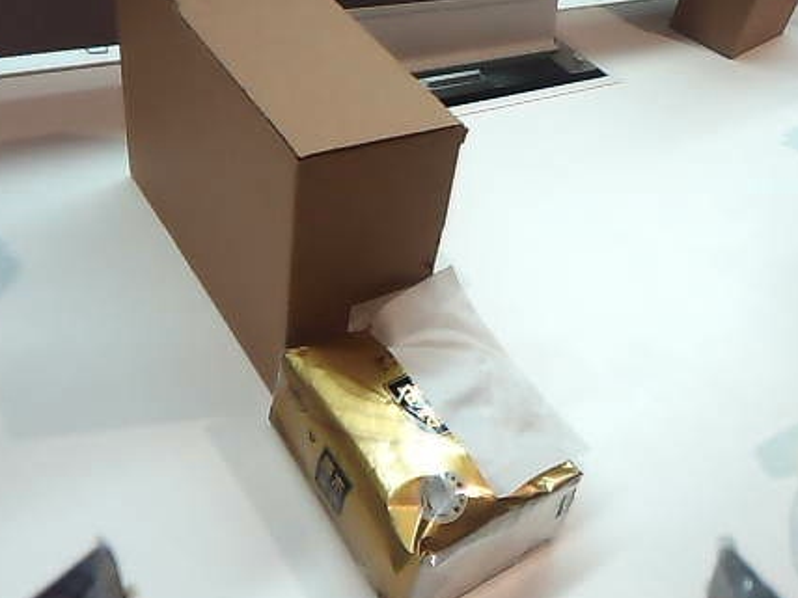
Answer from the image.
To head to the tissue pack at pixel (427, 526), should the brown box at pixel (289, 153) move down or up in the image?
down
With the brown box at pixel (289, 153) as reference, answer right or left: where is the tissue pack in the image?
right
